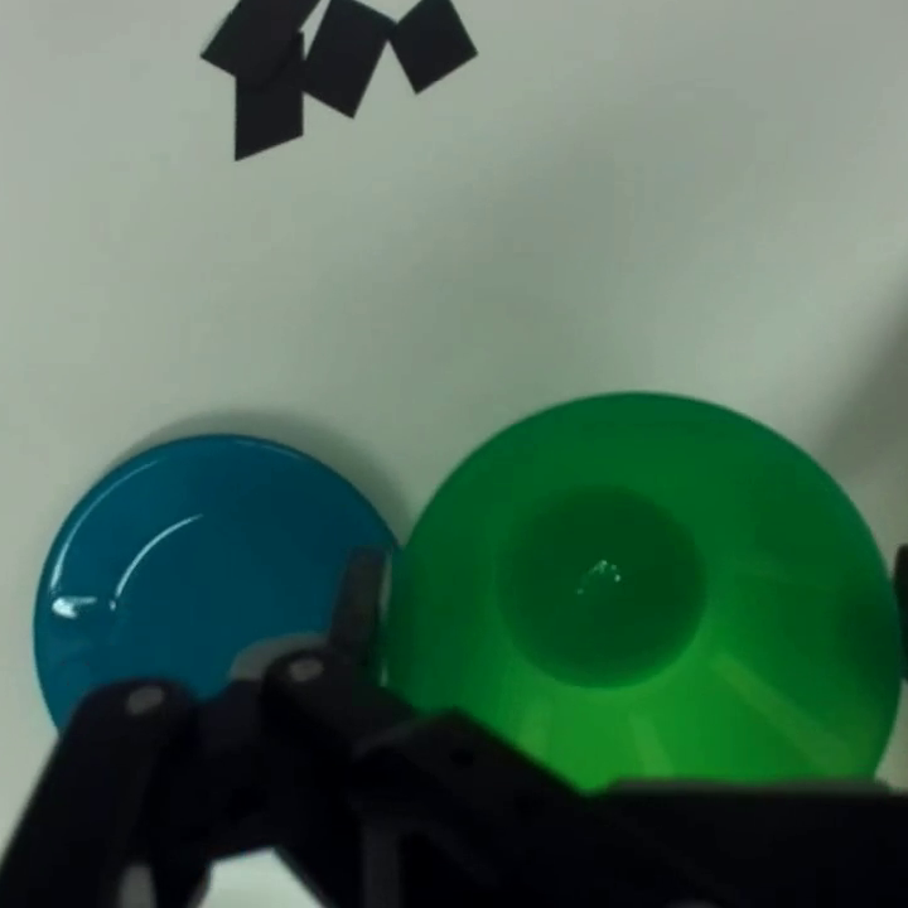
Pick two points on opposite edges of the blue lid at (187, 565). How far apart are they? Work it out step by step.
True span ≈ 9.0 cm
Opposite edges: (34, 650), (346, 479)
Span in the image = √((346 − 34)² + (650 − 479)²) = 356 px
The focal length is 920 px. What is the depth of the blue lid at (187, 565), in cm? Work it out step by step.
Distance = focal length × true span ÷ span in the image = 920 × 9.0 ÷ 356 = 23.3 cm
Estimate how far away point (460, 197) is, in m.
0.224
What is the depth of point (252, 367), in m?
0.231
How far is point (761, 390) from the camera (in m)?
0.212
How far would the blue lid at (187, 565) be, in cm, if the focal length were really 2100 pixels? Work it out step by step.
Distance = focal length × true span ÷ span in the image = 2100 × 9.0 ÷ 356 = 53.1 cm
